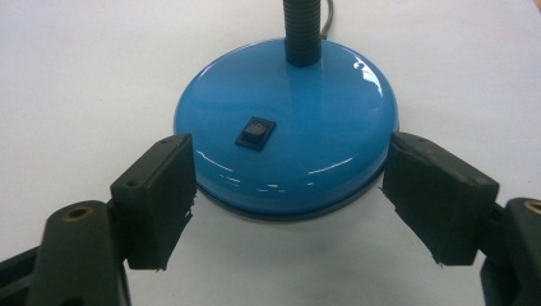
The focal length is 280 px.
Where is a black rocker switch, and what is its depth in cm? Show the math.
Position in the image: (255, 131)
Edges: (245, 128), (267, 139)
Size in pixels = √((267 - 245)² + (139 - 128)²) = 25 px
Actual size ≈ 1.4 cm
Distance from the camera = focal length × actual size / size in pixels = 280 × 1.4 / 25 = 15.7 cm
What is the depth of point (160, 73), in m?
0.245
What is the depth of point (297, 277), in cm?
13.1
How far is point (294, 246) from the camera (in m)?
0.140
